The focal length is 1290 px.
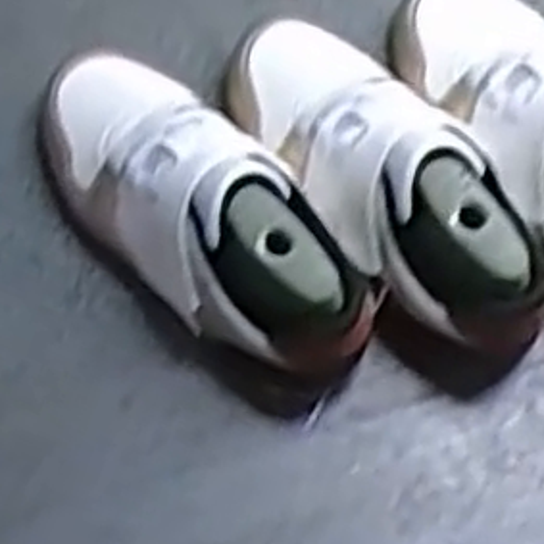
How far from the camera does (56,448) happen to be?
54.0 centimetres

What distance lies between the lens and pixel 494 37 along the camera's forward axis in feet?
1.828

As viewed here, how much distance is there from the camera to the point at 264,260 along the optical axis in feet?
1.625

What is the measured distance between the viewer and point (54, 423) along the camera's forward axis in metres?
0.543

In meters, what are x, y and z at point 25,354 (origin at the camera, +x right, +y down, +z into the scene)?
(-0.107, 0.036, 0.556)

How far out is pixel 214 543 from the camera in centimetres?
52.3

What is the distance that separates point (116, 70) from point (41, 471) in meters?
0.176

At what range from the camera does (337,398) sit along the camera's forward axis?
0.547 m

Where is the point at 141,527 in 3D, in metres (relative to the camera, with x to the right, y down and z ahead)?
(-0.053, 0.104, 0.527)

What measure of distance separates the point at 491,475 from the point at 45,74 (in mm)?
272

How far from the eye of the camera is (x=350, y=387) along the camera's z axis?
21.66 inches

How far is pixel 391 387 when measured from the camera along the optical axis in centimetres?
55.3

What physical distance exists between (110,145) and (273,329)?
0.111m

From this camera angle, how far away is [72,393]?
0.549 m

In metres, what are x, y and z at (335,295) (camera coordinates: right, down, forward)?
(0.024, 0.009, 0.496)

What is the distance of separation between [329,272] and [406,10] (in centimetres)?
16.7
